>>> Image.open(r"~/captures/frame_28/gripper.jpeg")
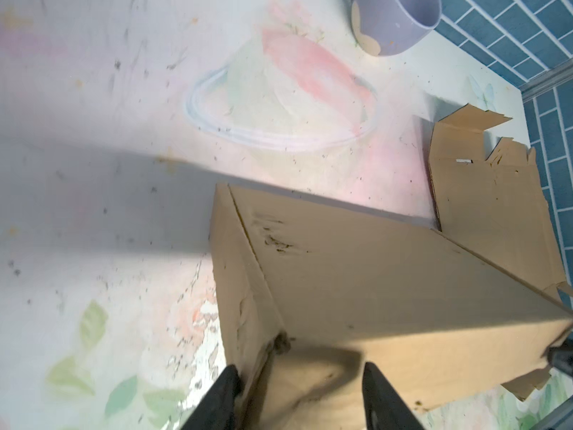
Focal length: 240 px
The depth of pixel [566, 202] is 588 mm.
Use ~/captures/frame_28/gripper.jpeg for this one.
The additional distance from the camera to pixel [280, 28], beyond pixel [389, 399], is 249 mm.
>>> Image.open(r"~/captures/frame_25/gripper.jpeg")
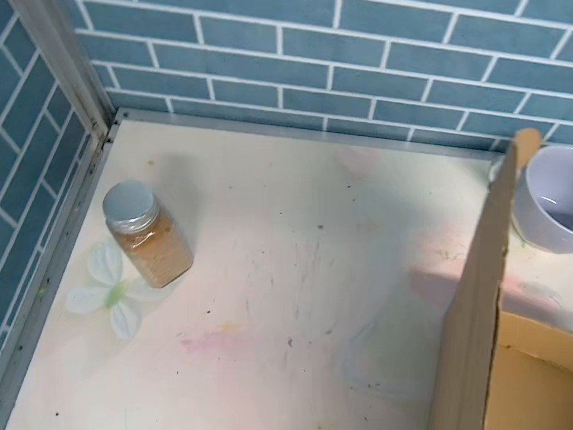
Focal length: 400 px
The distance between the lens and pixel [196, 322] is 433 mm.
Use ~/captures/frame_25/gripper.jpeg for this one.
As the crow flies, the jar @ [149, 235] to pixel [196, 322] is 107 mm.
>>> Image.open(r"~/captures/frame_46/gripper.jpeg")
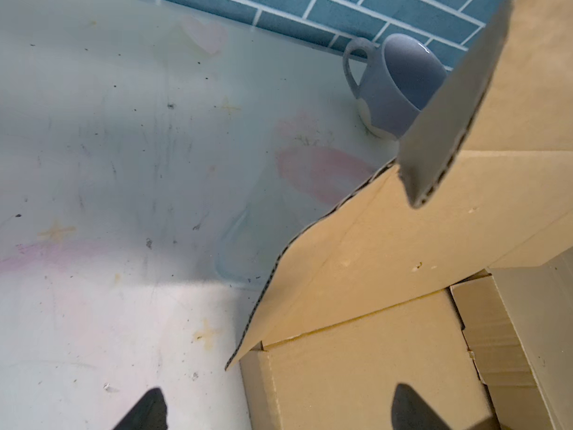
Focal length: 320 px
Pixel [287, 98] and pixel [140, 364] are 307 mm apart.
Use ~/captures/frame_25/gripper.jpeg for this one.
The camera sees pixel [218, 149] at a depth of 546 mm.
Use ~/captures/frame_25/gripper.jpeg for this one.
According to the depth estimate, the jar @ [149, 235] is 381 mm from the camera.
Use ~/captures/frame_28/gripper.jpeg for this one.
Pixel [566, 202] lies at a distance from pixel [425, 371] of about 815 mm.
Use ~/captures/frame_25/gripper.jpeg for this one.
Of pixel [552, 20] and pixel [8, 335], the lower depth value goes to pixel [552, 20].
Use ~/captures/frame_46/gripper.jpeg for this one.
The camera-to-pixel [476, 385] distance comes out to 369 mm.
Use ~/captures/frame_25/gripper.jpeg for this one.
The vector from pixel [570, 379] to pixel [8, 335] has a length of 622 mm.
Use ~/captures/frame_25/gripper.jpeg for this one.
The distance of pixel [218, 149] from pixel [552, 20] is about 415 mm.
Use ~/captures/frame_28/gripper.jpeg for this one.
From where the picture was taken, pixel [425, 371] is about 112 mm away.
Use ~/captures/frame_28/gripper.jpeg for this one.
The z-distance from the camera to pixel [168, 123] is 235 mm.
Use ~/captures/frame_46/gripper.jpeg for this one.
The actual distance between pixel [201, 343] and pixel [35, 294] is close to 124 mm.
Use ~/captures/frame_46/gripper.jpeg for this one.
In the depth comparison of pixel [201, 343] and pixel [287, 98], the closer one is pixel [201, 343].
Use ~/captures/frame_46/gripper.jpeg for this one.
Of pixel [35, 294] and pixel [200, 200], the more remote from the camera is pixel [200, 200].
